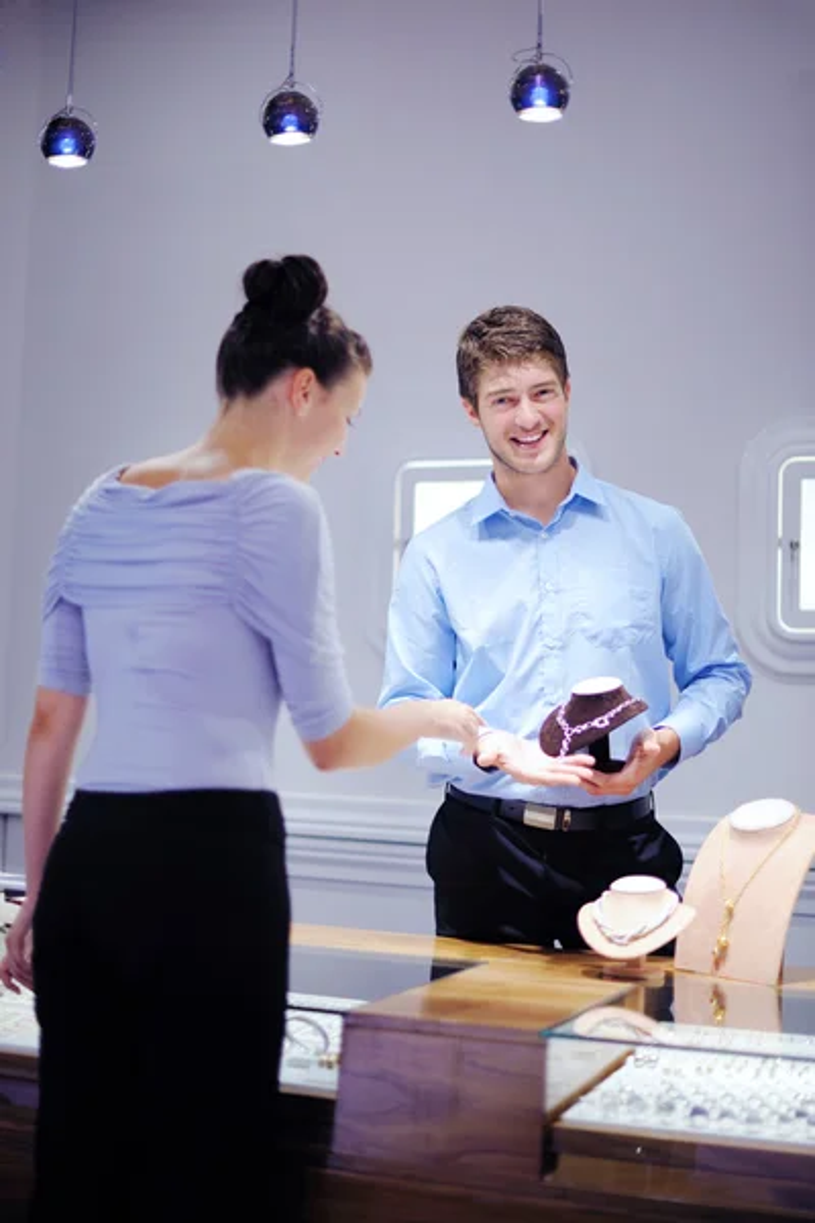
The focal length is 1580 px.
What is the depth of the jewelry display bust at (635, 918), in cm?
260.4
